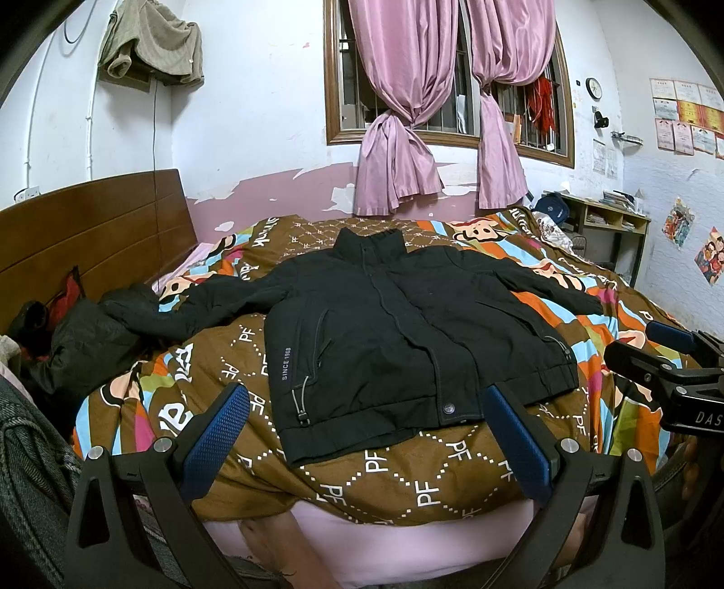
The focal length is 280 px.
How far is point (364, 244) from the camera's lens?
813 mm

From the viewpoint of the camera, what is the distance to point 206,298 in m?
0.551

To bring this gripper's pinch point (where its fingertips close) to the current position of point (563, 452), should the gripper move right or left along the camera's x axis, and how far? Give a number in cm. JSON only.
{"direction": "right", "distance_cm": 6.0}

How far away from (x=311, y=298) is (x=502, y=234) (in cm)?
117.9

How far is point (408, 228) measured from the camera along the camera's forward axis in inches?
42.12

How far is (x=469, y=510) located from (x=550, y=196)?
183.4cm

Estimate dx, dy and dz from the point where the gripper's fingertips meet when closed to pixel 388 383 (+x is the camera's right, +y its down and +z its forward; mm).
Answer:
(29, 58, 191)

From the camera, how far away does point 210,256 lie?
1.121m

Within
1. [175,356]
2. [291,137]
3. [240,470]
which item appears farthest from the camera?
[291,137]

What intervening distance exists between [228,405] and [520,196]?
1834mm

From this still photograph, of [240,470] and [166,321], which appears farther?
[166,321]

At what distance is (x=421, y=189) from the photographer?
1380mm

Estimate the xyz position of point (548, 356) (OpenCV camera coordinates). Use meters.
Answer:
(0.269, 0.075, 0.336)

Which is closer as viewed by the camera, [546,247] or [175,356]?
[175,356]

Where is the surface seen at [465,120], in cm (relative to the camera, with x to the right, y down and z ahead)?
(62.6, -113.5, 135.4)

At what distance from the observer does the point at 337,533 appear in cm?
25.2

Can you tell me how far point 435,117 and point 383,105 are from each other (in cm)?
32.0

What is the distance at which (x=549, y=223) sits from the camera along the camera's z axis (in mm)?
1245

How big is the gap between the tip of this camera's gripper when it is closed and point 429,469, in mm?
220

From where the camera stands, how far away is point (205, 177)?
1.255m

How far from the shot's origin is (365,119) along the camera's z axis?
1307mm

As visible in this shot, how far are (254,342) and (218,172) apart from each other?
1311mm

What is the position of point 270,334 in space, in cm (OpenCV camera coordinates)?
(-14.2, 4.5, 40.5)

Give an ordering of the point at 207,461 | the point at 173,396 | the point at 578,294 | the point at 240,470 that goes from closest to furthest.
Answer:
the point at 207,461 → the point at 240,470 → the point at 173,396 → the point at 578,294

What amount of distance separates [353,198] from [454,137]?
27.80 inches

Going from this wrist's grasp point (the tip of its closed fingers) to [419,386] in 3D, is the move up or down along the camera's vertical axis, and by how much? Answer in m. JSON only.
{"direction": "down", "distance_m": 0.063}

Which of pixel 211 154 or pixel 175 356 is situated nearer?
pixel 175 356
